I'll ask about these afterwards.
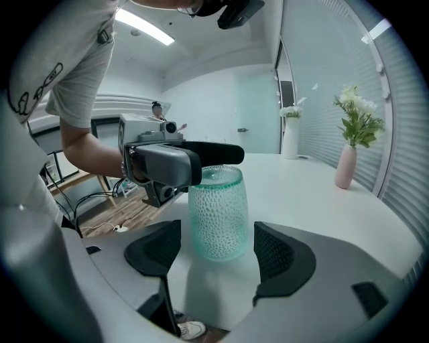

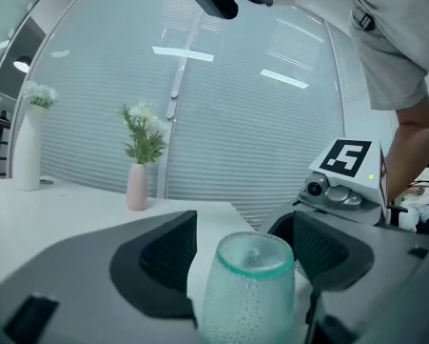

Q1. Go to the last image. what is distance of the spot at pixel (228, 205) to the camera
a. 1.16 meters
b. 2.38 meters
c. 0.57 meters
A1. c.

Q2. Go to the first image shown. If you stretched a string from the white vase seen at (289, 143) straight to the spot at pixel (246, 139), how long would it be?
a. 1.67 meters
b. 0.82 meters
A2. a.

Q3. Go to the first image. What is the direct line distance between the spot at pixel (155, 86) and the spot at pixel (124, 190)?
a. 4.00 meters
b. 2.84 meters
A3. b.

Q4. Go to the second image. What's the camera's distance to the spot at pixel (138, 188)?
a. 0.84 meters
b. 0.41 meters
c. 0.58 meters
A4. b.

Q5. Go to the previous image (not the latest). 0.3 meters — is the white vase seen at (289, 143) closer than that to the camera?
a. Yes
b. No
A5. b.

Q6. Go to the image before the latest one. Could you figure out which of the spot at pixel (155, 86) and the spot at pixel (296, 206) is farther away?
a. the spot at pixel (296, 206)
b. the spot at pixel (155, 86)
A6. b.

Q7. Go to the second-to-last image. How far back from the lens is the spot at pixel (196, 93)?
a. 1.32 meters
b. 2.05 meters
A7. b.

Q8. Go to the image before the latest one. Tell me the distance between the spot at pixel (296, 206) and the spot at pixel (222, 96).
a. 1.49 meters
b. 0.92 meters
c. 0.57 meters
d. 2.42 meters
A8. d.

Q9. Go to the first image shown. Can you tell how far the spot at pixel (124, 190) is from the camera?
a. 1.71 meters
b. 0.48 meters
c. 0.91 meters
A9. a.

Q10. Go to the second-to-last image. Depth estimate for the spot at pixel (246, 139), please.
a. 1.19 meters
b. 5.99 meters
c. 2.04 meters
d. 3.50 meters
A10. c.

